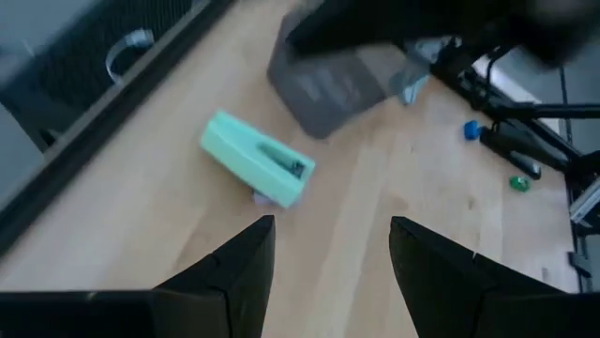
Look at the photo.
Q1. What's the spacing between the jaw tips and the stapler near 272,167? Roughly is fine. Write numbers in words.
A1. twenty centimetres

